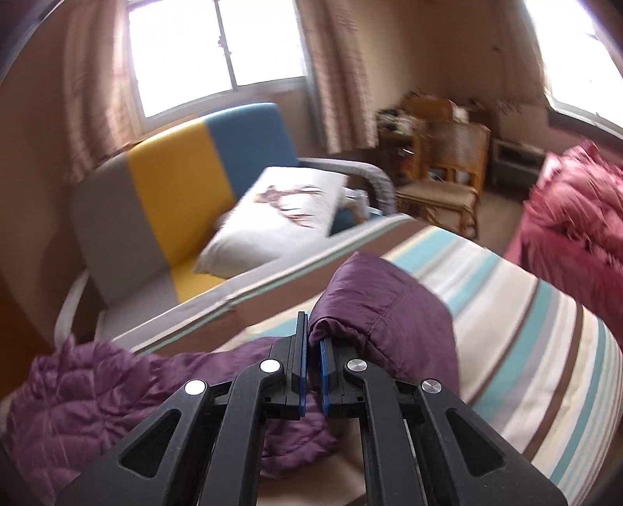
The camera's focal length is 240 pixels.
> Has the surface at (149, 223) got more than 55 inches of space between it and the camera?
nope
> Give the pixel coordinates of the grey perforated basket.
I'd need a view that shows the grey perforated basket, and this one doesn't.
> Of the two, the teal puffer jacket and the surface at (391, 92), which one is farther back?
I can't answer that: there isn't a teal puffer jacket in the photo.
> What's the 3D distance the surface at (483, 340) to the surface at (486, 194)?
I'd say 78.6 inches.
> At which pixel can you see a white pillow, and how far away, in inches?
(280, 214), 25.3 inches
